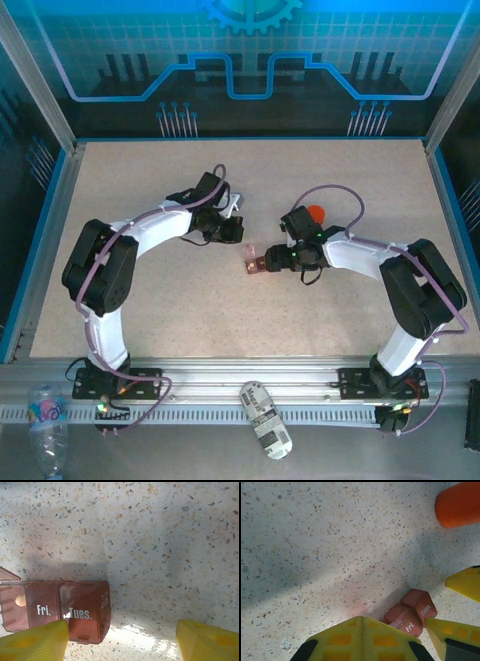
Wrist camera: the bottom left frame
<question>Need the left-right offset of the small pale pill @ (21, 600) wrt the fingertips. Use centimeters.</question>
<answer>7.8 cm left</answer>
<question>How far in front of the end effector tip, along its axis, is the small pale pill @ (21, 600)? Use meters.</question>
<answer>0.023 m</answer>
